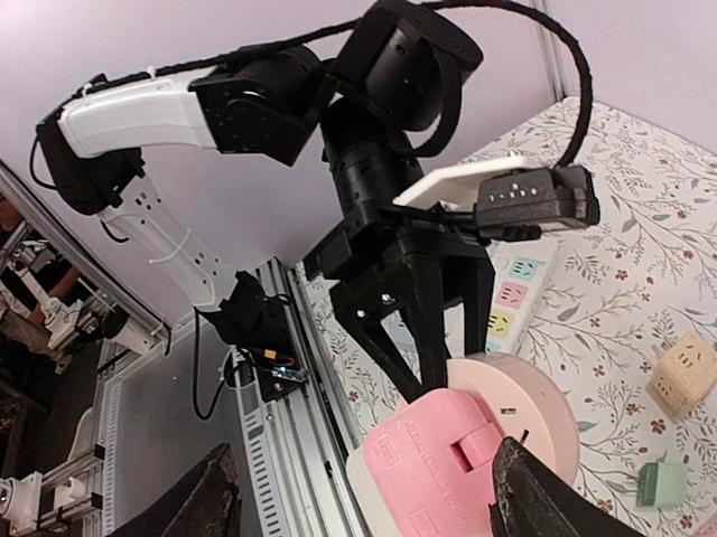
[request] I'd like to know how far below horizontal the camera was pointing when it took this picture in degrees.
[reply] 40°.
